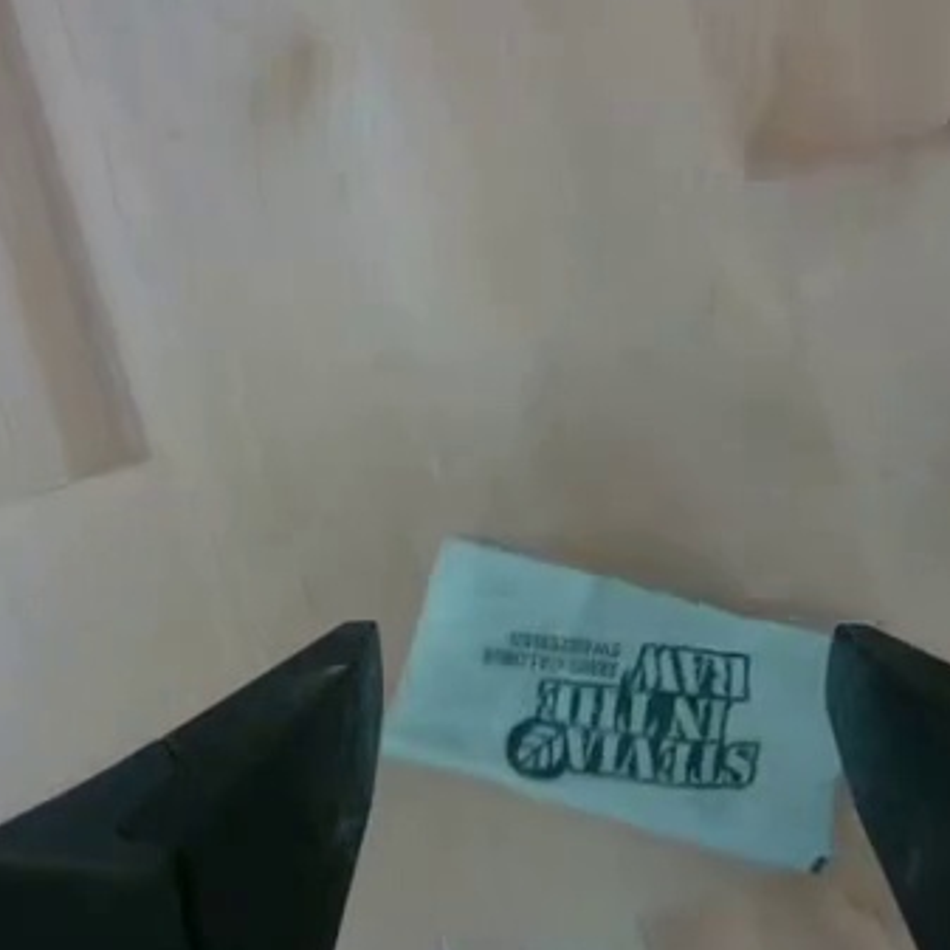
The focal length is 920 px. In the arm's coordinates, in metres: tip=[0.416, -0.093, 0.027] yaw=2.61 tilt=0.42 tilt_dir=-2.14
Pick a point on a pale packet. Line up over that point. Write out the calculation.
Pale packet: pixel (621, 706)
Spot straight below the gripper: (602, 656)
Gap right in the image: about 0.003 m
Gap up in the image: about -0.007 m
Image right, in the arm's axes = (cos(yaw), sin(yaw)) = (cos(2.61), sin(2.61)) = (-0.862, 0.507)
Image up, in the arm's axes = (-sin(yaw), cos(yaw)) = (-0.507, -0.862)
Move = gap right * image right + gap up * image up = 0.003 * (-0.862, 0.507) + (-0.007) * (-0.507, -0.862) = (0.001, 0.008) m
Goal = tip + move = (0.416, -0.093) + (0.001, 0.008) = (0.417, -0.085) m
Distance to move = sqrt(0.001^2 + 0.008^2) = 0.008 m
Lined up before the move (within 0.02 m)? 0.008 < 0.02, so yes
